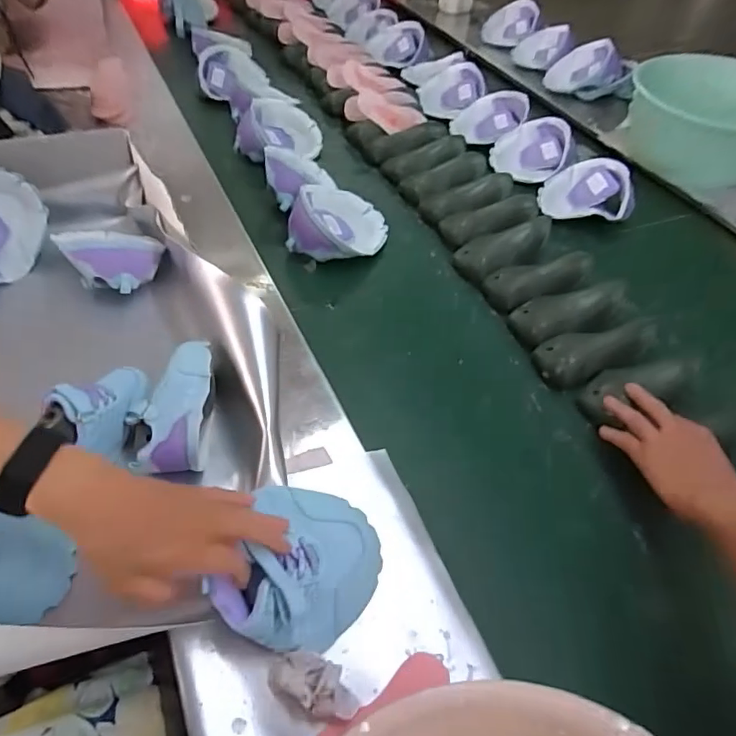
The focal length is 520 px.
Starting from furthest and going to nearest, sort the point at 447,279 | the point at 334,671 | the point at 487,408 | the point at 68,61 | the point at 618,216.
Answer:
the point at 68,61 > the point at 618,216 > the point at 447,279 > the point at 487,408 > the point at 334,671

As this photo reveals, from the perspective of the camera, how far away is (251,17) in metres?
1.55

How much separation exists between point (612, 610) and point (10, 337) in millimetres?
818

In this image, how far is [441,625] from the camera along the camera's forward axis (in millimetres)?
459

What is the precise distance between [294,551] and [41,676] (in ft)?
0.83

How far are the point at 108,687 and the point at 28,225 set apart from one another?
0.61 m

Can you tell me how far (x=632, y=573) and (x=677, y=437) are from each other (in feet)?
0.50

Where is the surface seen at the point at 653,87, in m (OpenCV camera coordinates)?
(0.534, -0.523, 1.064)

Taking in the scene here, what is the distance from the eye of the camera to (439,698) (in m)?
0.32

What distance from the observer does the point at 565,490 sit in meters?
0.61

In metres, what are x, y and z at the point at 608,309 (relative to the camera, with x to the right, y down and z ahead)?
(0.335, -0.079, 0.766)

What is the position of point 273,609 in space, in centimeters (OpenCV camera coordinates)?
(-7.8, 19.8, 41.0)

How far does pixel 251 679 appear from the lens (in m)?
0.41

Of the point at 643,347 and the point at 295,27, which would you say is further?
the point at 295,27

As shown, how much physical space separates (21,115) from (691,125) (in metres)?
1.16

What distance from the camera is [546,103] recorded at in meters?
1.30

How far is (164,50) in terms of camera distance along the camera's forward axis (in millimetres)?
1565

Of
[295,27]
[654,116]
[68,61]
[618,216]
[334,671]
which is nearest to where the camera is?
[334,671]

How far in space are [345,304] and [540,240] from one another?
1.062 ft

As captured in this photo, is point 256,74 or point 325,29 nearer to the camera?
point 256,74

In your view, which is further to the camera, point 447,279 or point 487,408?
point 447,279

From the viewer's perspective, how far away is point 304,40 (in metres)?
1.39

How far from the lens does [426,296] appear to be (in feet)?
2.67
